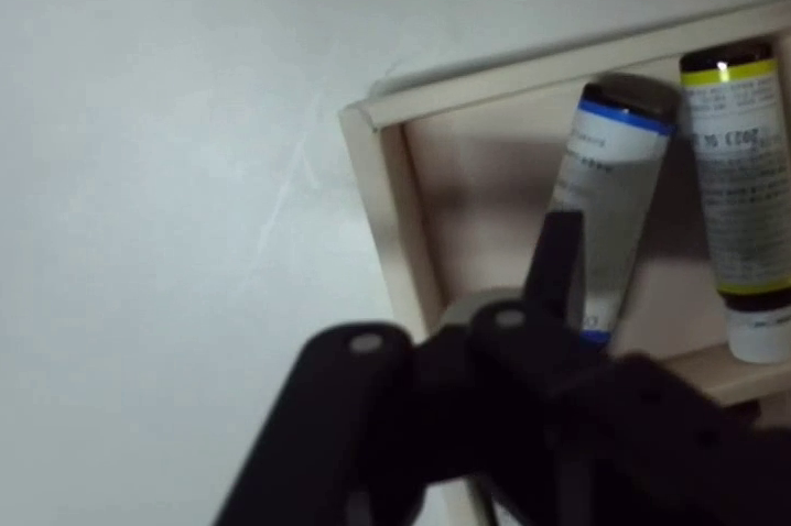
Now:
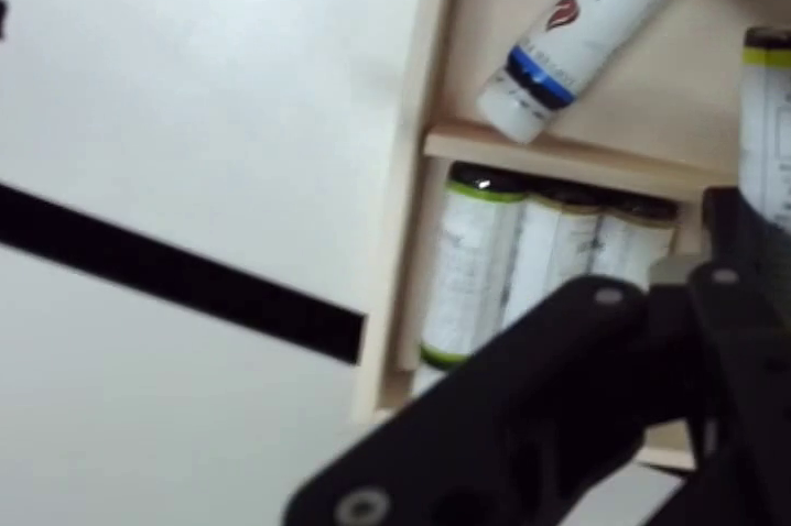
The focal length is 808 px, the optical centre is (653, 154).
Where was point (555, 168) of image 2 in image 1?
hidden
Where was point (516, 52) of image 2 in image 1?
hidden
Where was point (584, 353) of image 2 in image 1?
on the gripper
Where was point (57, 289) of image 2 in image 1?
out of view
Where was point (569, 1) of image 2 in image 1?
hidden
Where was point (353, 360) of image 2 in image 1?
out of view
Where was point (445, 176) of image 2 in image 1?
hidden
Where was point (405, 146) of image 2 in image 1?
hidden
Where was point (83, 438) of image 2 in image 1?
out of view
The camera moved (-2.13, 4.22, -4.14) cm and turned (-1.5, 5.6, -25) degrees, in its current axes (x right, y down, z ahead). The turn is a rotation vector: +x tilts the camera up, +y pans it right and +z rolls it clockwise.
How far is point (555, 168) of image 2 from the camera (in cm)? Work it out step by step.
Match in image 1: hidden, so can't triangulate
Depth ≈ 23.9 cm
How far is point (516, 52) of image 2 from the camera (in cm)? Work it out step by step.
Match in image 1: hidden, so can't triangulate
Depth ≈ 23.2 cm
